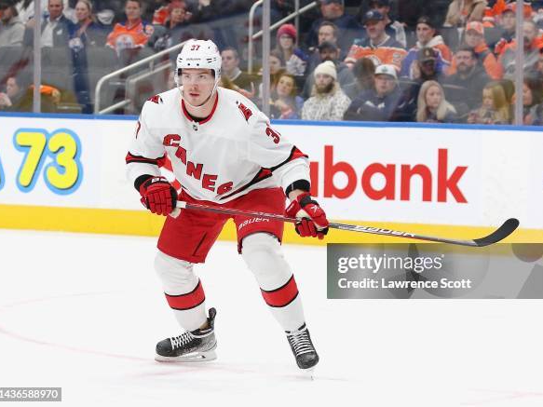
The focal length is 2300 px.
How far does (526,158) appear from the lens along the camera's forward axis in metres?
12.9

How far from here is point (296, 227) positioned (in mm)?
7618

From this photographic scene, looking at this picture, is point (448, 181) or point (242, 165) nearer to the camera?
point (242, 165)

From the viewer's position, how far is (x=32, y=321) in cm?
952

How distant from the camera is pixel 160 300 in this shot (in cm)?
1057

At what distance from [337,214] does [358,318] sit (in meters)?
3.81

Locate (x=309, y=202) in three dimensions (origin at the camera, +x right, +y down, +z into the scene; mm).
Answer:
(126, -3, 7560)

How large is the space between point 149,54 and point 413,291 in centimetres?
471

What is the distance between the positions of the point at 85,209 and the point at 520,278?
4335 millimetres

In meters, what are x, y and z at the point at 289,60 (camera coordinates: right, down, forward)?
(0.11, -0.87, 13.96)

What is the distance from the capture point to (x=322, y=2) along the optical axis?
44.9ft

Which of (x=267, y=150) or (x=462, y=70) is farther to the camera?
(x=462, y=70)

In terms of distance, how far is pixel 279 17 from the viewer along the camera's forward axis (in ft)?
45.6

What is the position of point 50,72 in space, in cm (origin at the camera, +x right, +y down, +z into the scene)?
(-144, -86, 1498)

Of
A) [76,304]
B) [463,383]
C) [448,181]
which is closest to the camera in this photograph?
[463,383]

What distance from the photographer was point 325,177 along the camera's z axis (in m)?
13.6

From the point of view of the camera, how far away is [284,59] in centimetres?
1398

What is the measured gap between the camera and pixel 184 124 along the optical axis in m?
7.75

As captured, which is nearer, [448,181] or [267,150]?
[267,150]

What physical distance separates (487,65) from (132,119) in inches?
101

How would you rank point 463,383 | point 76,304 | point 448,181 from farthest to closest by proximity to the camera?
point 448,181, point 76,304, point 463,383

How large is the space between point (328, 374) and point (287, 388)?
44cm

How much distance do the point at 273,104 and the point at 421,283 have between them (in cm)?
429
